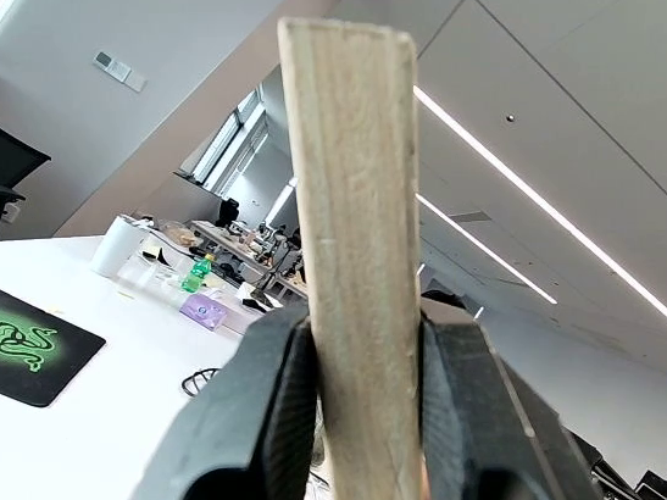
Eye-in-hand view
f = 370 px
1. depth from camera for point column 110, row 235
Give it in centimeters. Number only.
111.5
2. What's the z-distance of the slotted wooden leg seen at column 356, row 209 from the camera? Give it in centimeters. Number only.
7.2
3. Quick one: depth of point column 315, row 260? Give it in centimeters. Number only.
7.3
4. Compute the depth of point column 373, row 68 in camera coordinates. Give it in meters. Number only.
0.068
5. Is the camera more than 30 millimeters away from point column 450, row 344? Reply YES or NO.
YES.
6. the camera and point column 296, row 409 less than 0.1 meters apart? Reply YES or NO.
YES.
